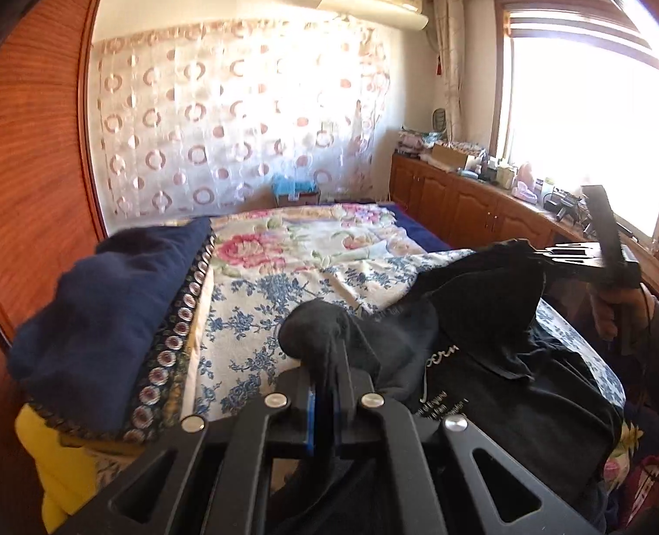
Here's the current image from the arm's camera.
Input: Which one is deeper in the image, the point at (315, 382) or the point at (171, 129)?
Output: Farther: the point at (171, 129)
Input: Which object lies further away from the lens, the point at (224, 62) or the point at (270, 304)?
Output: The point at (224, 62), it's more distant.
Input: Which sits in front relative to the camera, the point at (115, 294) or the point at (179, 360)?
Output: It's the point at (115, 294).
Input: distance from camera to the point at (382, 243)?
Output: Maybe 44.3 inches.
